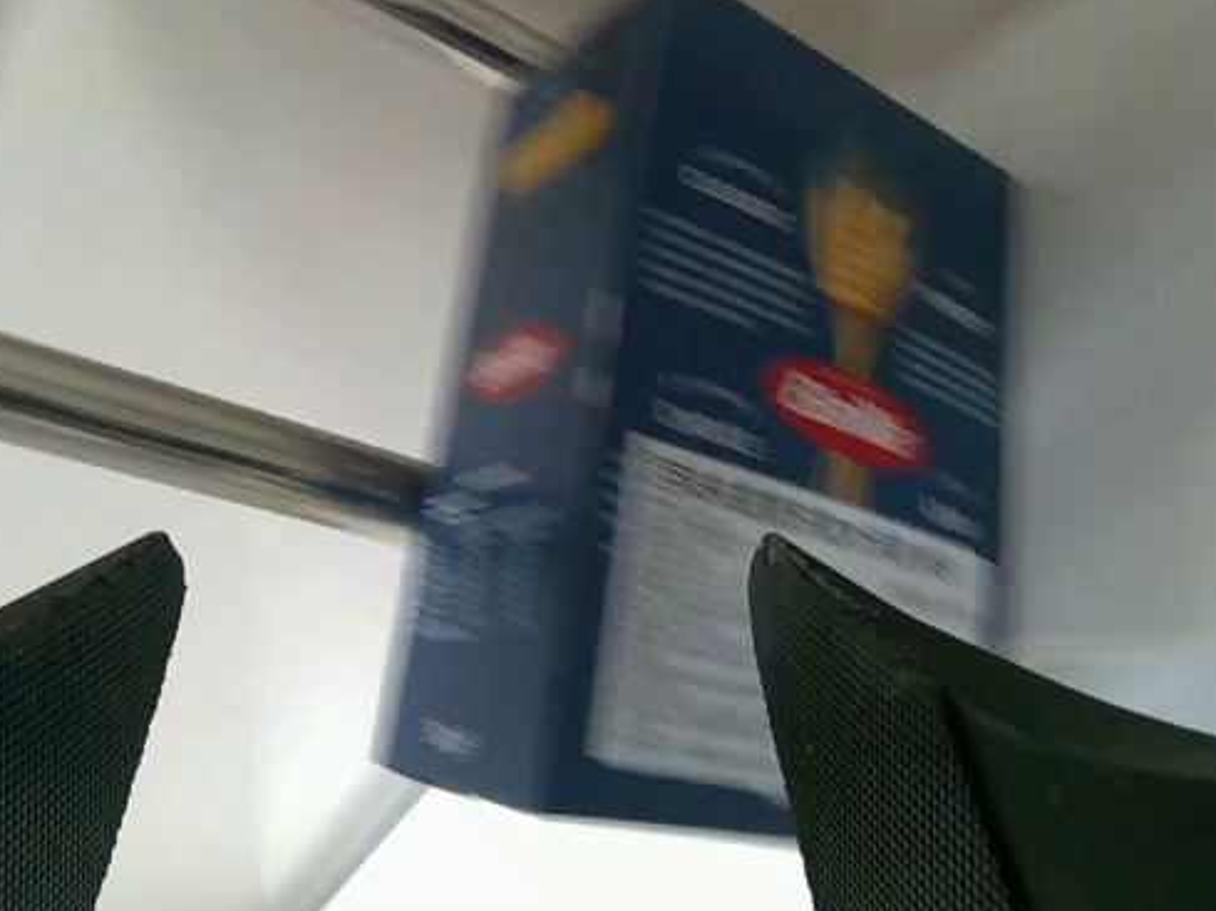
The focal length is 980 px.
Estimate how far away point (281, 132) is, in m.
0.352
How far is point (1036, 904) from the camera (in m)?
0.067
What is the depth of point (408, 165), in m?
0.372
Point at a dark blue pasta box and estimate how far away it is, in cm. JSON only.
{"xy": [738, 301], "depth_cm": 21.9}
